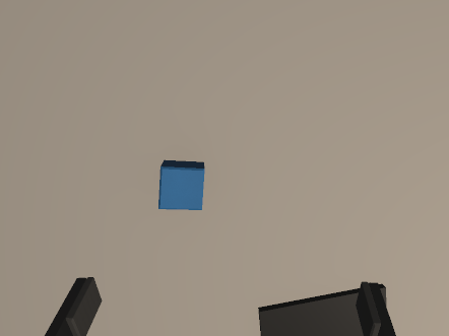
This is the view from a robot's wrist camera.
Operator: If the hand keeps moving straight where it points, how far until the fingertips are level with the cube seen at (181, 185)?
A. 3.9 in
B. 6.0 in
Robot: A.
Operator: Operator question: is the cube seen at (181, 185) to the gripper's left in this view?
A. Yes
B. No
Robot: A.
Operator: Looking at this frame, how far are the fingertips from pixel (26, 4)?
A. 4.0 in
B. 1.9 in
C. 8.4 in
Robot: C.
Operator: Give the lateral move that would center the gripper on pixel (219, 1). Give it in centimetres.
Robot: Left: 1.8 cm.
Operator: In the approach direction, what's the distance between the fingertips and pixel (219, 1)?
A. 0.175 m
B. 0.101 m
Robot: A.
